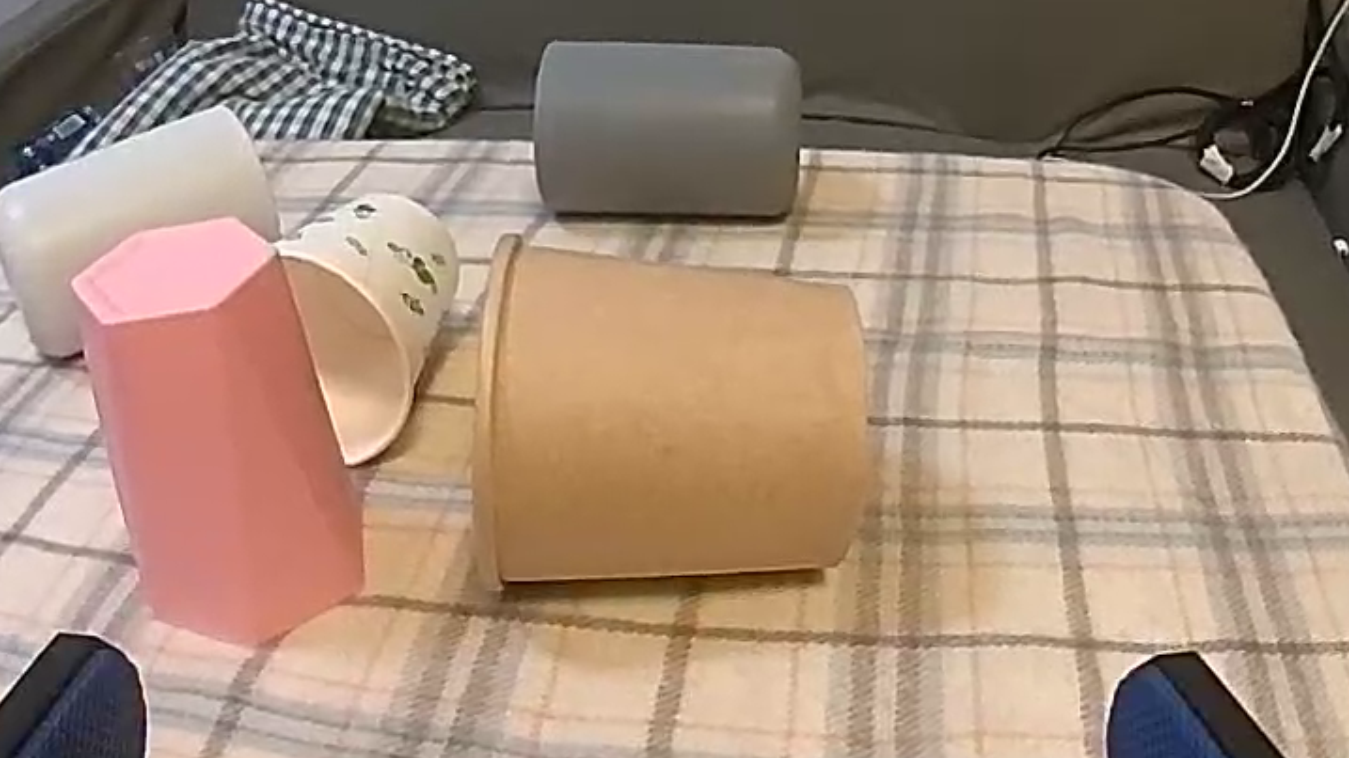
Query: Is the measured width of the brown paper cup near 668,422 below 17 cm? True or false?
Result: True.
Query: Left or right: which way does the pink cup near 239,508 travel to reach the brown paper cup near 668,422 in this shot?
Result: Right.
